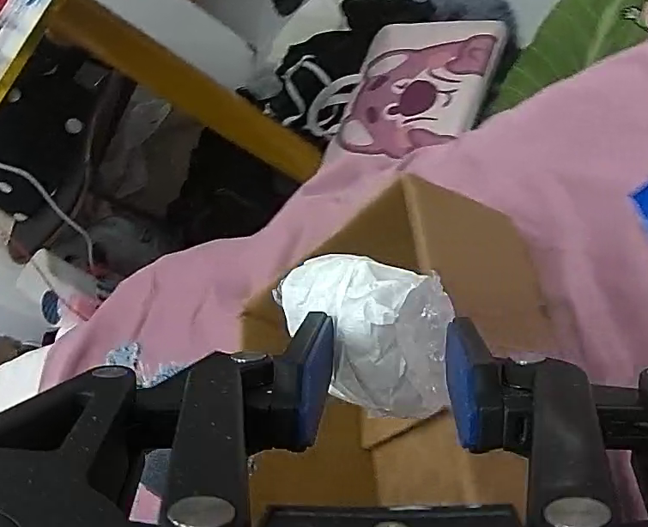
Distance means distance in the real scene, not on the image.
- Any idea how far the point at (76, 76) is from the point at (373, 161)? Reply in plain English.
- Straight line: 112.2 cm.
- Could you estimate how far the point at (373, 161) is from the camera? Reply in plain English.
- Close to 53.3 cm.
- Quick one: how much further out is the point at (249, 75) than the point at (123, 297)? Reply in plain English.
- The gap is 108.8 cm.
- Measure the straight-line distance from the point at (249, 75) to the point at (123, 297). Reply in plain English.
- roughly 122.9 cm
- Taking depth into account, what's the distance between the point at (65, 271) and the point at (362, 304)? Reply in plain English.
- 131.1 cm or so.
- Check whether the distance from the camera to the point at (317, 275) is below 10 cm.
- no
- What's the z-distance of the point at (65, 271) from the camera? Reply in plain English.
- Roughly 131.7 cm from the viewpoint.
